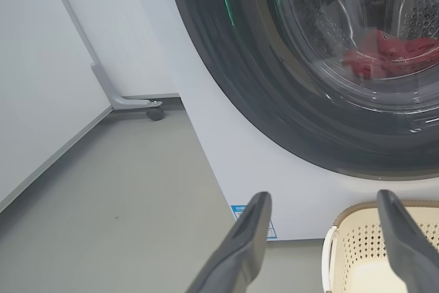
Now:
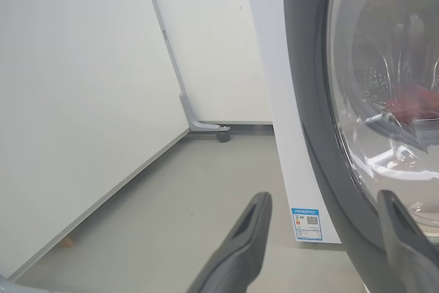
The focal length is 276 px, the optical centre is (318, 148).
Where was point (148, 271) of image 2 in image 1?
out of view
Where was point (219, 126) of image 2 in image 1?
[149, 102]
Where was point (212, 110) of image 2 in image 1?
[136, 82]
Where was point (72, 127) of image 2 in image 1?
out of view
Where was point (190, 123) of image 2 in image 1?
[112, 100]
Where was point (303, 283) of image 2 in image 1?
out of view
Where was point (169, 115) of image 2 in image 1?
[80, 92]
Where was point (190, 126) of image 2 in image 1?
[112, 104]
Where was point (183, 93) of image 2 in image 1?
[95, 63]
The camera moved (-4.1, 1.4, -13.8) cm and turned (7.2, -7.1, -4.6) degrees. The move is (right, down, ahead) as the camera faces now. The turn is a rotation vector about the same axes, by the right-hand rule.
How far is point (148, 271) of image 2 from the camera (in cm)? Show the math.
Match in image 1: out of view, so can't triangulate
Depth ~ 61.9 cm
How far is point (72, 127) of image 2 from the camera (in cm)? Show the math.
Match in image 1: out of view, so can't triangulate
Depth ~ 76.0 cm
